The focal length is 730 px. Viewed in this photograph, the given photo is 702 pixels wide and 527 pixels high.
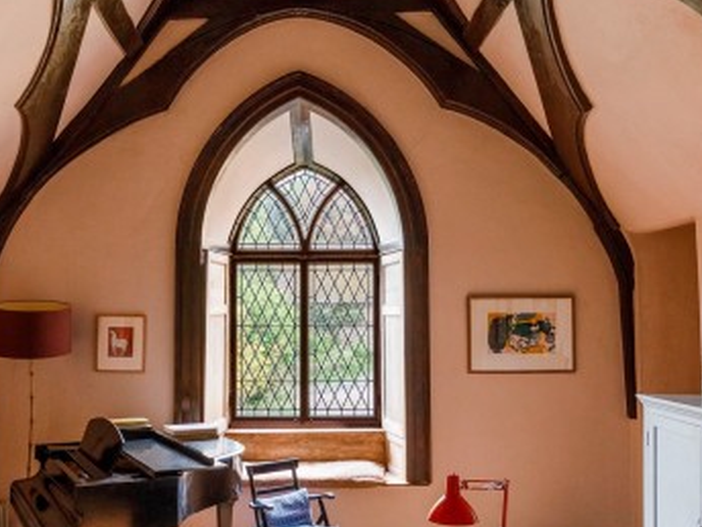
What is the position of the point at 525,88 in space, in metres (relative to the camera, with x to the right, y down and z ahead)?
(1.21, -1.22, 5.23)

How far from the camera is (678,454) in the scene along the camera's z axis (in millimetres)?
4020

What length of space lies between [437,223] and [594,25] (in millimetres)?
2022

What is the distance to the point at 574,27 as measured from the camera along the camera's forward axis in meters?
4.13

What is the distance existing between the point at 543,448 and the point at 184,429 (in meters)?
2.68

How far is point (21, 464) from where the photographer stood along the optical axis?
17.3 ft

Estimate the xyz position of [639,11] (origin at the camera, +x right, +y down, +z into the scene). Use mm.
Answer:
(1377, -1208, 3631)

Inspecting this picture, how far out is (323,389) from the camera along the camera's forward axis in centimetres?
624

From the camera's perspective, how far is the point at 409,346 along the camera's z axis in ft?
18.1

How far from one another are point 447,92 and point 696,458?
121 inches

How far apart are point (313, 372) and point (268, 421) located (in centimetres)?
57

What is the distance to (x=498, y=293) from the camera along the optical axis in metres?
5.62

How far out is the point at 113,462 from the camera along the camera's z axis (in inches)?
151

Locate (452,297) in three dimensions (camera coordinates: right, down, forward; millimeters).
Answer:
(759, 261, 5600)

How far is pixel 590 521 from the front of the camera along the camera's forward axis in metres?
5.52

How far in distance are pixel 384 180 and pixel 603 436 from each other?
2549mm

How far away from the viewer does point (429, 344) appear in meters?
5.55

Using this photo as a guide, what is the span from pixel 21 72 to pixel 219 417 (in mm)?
2979
